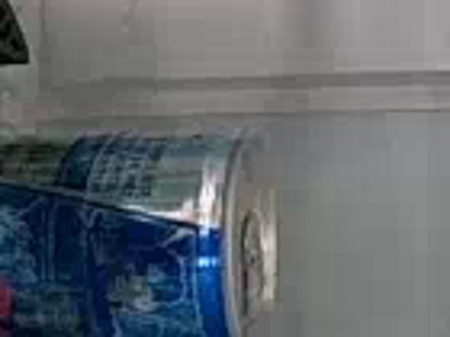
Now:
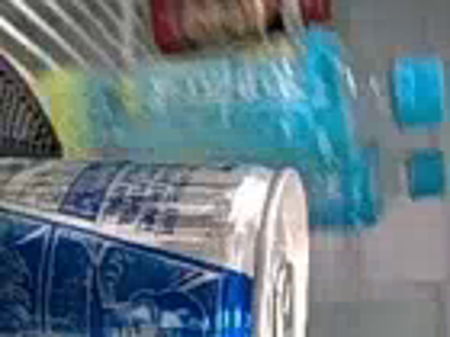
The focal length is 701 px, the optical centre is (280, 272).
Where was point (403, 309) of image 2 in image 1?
[399, 125]
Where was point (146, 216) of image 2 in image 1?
moved
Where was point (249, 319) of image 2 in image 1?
moved
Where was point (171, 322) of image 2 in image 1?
moved
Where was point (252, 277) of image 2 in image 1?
moved
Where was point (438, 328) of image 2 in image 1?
out of view
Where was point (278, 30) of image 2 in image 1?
out of view
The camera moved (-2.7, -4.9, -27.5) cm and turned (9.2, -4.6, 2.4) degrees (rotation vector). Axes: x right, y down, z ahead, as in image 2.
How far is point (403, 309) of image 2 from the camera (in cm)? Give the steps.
Same point in image 1: (399, 125)
Lens distortion: small
Without the rotation = (399, 125) rotated by (-9.2, 4.6, -2.4) degrees = (451, 232)
Disparity in y = 232 - 309 = -77 px
Pixels from centre = 232 - 272 = -40 px
Depth = (focal length × move down - pixels from centre × move ahead) / disparity = (701 × (-4.9) - (-40) × (-27.5)) / (-77) = (-3434.9 - 1100) / (-77) = -4534.9 / (-77) = 58.9 cm
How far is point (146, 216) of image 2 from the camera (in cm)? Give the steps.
Same point in image 1: it moved, so can't triangulate
Depth by eye ≈ 12.9 cm
